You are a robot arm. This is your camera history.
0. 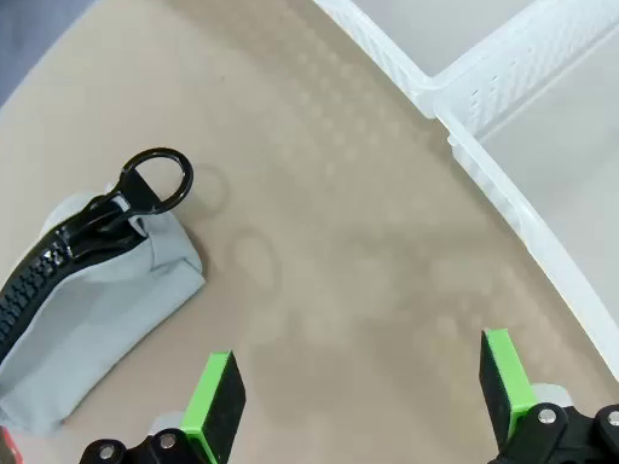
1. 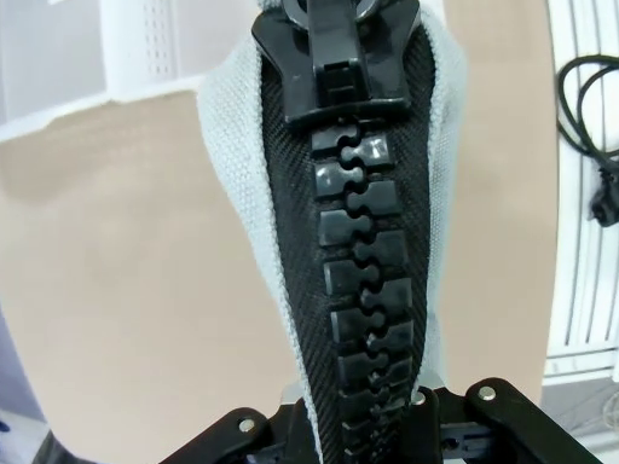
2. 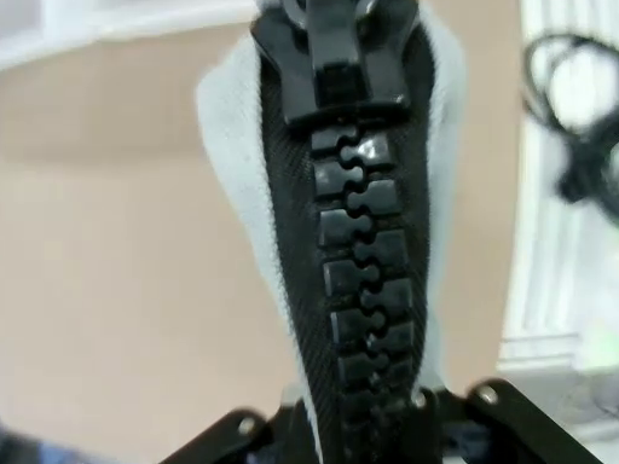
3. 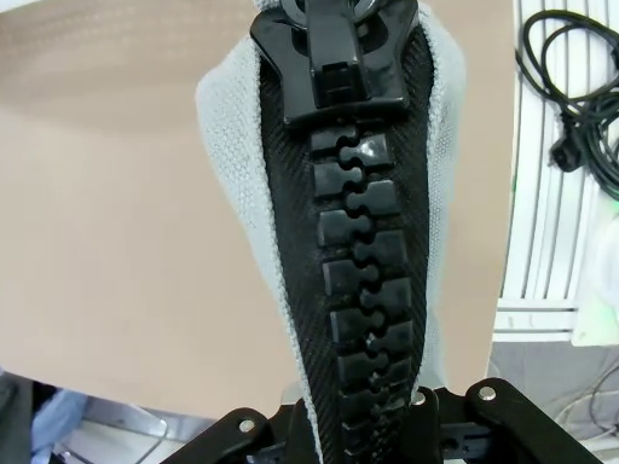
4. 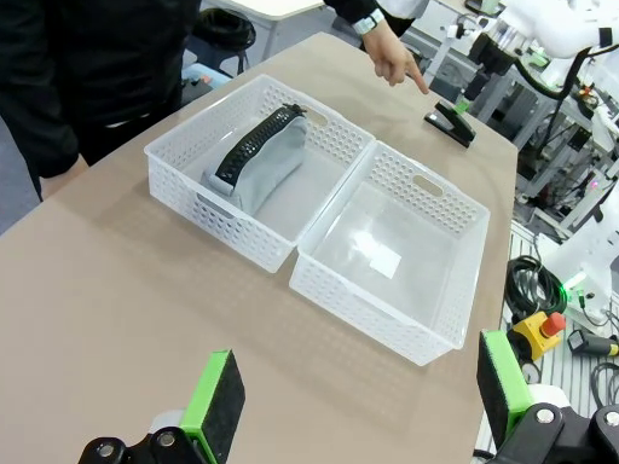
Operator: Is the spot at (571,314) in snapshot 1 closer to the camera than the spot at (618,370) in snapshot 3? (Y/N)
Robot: Y
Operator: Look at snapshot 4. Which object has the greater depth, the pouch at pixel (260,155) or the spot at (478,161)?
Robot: The spot at (478,161)
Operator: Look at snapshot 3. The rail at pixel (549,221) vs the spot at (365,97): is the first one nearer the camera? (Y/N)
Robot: N
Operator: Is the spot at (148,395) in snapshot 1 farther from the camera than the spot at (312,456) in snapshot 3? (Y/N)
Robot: Y
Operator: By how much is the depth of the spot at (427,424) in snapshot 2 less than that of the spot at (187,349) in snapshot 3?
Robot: 32.2 centimetres
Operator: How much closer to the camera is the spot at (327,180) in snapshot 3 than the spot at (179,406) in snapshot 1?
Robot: 35.1 centimetres
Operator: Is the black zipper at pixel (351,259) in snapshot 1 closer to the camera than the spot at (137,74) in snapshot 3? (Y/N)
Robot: Y
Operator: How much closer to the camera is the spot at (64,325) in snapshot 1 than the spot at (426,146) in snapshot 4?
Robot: 43.1 centimetres
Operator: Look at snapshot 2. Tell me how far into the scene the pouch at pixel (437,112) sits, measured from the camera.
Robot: 8.1 centimetres
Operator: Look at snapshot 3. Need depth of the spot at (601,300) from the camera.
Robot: 46.0 centimetres
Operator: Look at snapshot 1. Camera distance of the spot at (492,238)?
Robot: 32.4 centimetres
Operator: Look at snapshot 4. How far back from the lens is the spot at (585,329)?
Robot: 82.0 centimetres
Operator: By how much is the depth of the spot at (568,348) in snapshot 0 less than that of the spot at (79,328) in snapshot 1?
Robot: 21.1 centimetres
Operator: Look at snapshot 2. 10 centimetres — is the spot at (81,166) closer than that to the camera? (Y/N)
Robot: N
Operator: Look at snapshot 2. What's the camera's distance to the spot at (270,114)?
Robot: 8.3 centimetres
